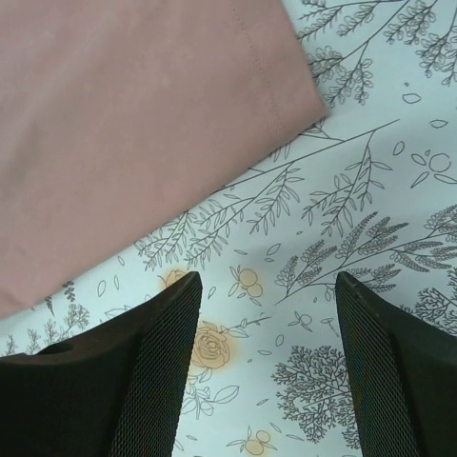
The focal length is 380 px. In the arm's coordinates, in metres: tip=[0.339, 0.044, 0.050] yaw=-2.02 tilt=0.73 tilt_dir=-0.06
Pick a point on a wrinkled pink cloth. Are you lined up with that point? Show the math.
Wrinkled pink cloth: pixel (114, 109)
Going straight down, the gripper lands at: (294, 256)
Error right in the image: about -0.100 m
Error up in the image: about 0.073 m
Image right, in the arm's axes = (cos(yaw), sin(yaw)) = (cos(-2.02), sin(-2.02)) = (-0.434, -0.901)
Image up, in the arm's axes = (-sin(yaw), cos(yaw)) = (0.901, -0.434)
Move = error right * image right + error up * image up = -0.100 * (-0.434, -0.901) + 0.073 * (0.901, -0.434) = (0.109, 0.058) m
Target = tip + move = (0.339, 0.044) + (0.109, 0.058) = (0.448, 0.102) m
Length of the move = sqrt(0.109^2 + 0.058^2) = 0.123 m
Lined up (within 0.02 m)? 0.123 >= 0.02, so no
